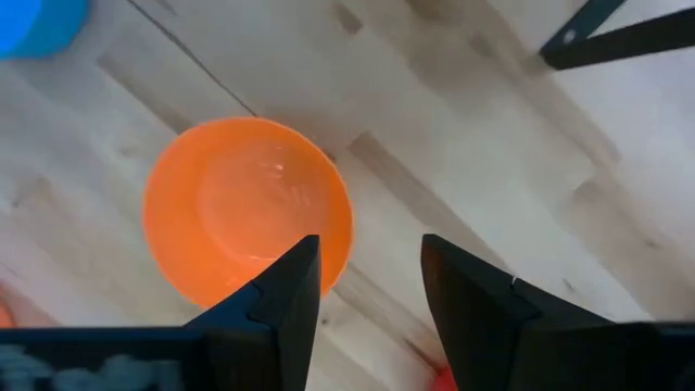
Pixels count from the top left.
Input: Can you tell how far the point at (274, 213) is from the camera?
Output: about 240 mm
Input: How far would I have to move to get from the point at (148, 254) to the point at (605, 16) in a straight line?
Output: about 334 mm
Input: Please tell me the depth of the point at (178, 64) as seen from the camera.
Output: about 223 mm
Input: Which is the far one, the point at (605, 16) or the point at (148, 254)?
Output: the point at (148, 254)
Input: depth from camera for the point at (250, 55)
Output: about 221 mm
